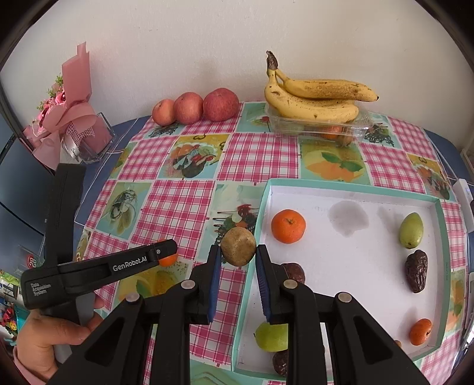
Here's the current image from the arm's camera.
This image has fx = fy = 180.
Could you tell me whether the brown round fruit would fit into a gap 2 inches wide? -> Yes.
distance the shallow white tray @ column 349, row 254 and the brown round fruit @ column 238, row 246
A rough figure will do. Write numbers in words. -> Six inches.
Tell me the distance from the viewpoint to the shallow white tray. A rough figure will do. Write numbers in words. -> Seven inches.
